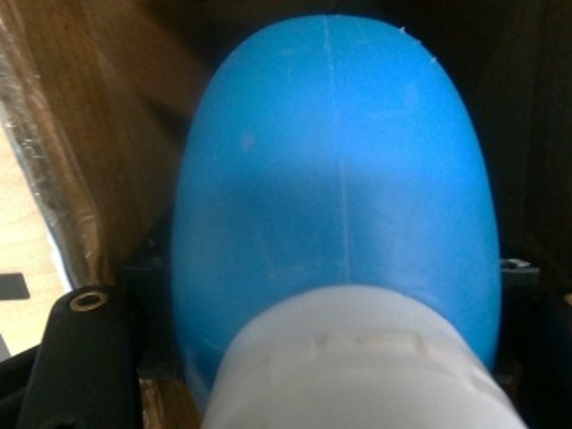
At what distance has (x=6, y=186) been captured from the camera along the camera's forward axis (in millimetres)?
254

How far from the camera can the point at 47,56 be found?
63 millimetres

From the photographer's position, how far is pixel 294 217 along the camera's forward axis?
0.066 m

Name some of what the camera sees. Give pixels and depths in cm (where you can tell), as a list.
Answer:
- blue plastic bottle [336, 188]: 6.5 cm
- white cap [360, 370]

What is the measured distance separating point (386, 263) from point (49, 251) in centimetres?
27.6

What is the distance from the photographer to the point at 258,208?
0.067 metres

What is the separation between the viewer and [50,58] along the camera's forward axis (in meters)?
0.064

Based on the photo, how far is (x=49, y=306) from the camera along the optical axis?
0.947ft

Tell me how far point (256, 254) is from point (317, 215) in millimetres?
12

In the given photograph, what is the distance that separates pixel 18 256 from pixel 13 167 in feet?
0.224

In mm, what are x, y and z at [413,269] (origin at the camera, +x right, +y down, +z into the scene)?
(21, 9, 66)

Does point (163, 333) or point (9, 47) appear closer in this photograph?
point (9, 47)

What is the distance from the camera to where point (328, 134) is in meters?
0.066

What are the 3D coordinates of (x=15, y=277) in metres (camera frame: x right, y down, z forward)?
(-0.201, 0.047, 0.280)

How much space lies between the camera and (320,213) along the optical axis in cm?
6.5
